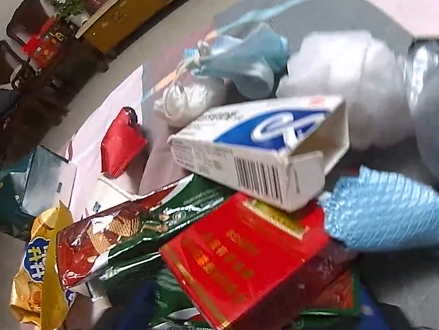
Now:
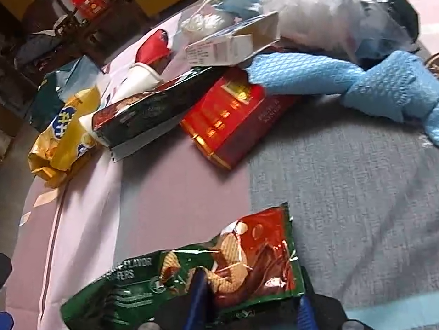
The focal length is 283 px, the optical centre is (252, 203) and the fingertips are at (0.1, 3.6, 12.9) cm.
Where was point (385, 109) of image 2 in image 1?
out of view
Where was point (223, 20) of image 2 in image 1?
[212, 92]
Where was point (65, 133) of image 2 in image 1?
[44, 275]
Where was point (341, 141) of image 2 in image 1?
[429, 309]
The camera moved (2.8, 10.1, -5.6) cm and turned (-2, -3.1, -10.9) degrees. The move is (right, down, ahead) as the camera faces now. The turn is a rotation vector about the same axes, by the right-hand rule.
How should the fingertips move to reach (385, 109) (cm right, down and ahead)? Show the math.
In image 1: out of view, so can't triangulate
Estimated depth ≈ 14.6 cm
Right of the camera ≈ 7.8 cm
Down from the camera ≈ -5.5 cm
Offset = (right, down, depth) − fingertips = (7.8, -5.5, 14.6) − (0.1, 3.6, 12.9) = (7.7, -9.1, 1.7) cm
Between the fingers? no
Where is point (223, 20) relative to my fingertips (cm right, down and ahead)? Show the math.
In image 1: (212, 92)
Lens distortion: too large to triangulate
Estimated depth ≈ 25.3 cm
Right of the camera ≈ -3.1 cm
Down from the camera ≈ -19.4 cm
Offset = (right, down, depth) − fingertips = (-3.1, -19.4, 25.3) − (0.1, 3.6, 12.9) = (-3.2, -23.0, 12.4) cm
Between the fingers? no
